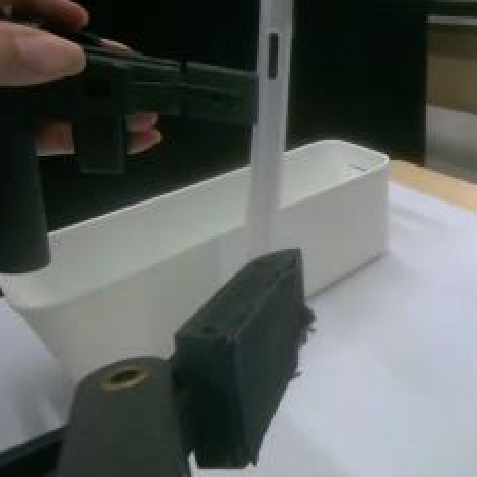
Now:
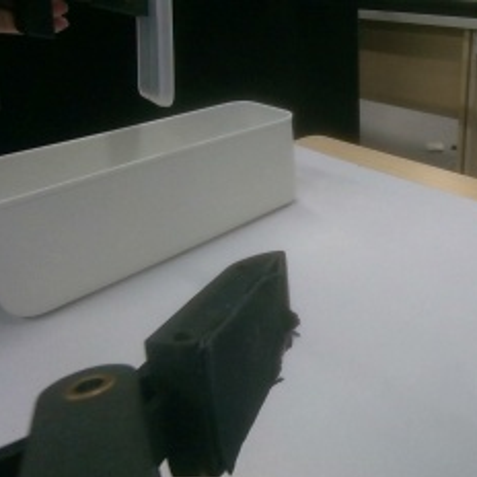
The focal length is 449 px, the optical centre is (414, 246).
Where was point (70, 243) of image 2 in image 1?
[159, 324]
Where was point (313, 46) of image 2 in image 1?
[382, 55]
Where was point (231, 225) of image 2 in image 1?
[322, 284]
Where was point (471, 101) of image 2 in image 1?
out of view
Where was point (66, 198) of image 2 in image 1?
[156, 277]
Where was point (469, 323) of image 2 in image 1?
out of view
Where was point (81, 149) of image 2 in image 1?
[168, 205]
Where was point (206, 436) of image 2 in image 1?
on the gripper
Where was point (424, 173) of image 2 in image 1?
out of view
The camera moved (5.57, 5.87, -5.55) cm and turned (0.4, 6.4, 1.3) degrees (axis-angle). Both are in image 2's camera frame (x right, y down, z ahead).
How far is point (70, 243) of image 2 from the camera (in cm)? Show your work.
Match in image 1: (159, 324)
Lens distortion: small
With the camera's turn undone = (159, 324) rotated by (-0.4, -6.4, -1.3) degrees = (90, 340)
Disparity in y = 340 − 243 = 97 px
Pixels from centre = 340 − 246 = 94 px
Depth = (focal length × move down − pixels from centre × move ahead) / disparity = (449 × 5.87 − 94 × (-5.55)) / 97 = (2635.63 − (-521.7)) / 97 = 3157.33 / 97 = 32.5 cm
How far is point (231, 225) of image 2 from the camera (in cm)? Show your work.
Match in image 1: (322, 284)
Lens distortion: small
With the camera's turn undone = (322, 284) rotated by (-0.4, -6.4, -1.3) degrees = (269, 291)
Disparity in y = 291 − 225 = 66 px
Pixels from centre = 291 − 246 = 45 px
Depth = (focal length × move down − pixels from centre × move ahead) / disparity = (449 × 5.87 − 45 × (-5.55)) / 66 = (2635.63 − (-249.75)) / 66 = 2885.38 / 66 = 43.7 cm
